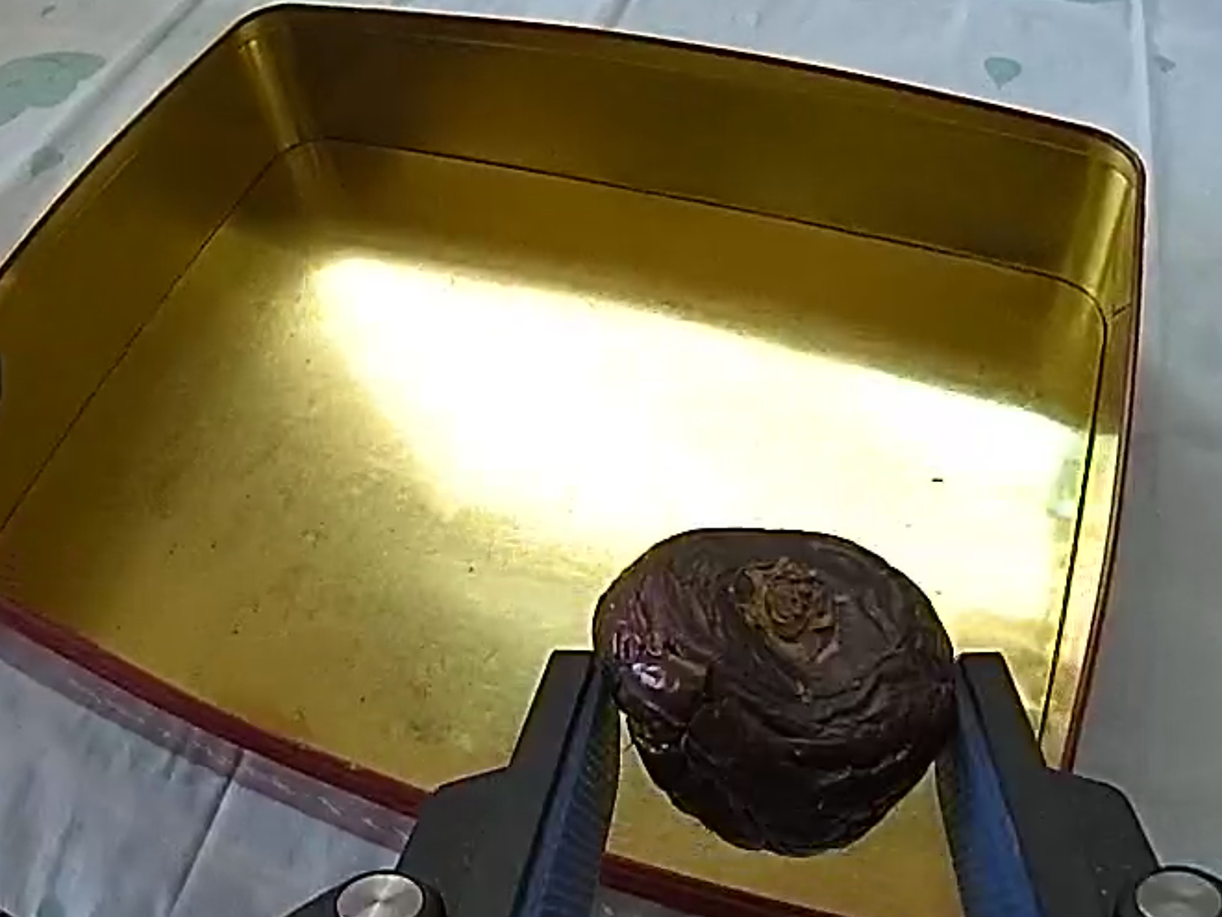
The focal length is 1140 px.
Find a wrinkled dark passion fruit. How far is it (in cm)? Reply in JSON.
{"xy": [776, 686], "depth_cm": 10.7}
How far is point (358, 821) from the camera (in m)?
0.188
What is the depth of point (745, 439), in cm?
24.9
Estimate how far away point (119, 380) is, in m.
0.257
